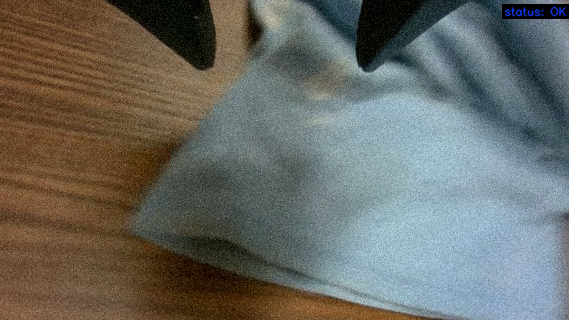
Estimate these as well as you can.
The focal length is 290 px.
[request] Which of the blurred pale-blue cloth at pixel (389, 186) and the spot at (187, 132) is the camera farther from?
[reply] The blurred pale-blue cloth at pixel (389, 186).
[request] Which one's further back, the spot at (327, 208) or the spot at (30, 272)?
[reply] The spot at (327, 208).
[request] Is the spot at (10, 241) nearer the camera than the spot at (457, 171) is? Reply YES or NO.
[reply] YES.
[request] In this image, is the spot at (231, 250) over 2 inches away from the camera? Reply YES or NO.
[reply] YES.
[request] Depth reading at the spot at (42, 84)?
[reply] 4.3 inches.
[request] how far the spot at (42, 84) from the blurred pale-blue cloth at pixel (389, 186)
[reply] 6.0 inches.
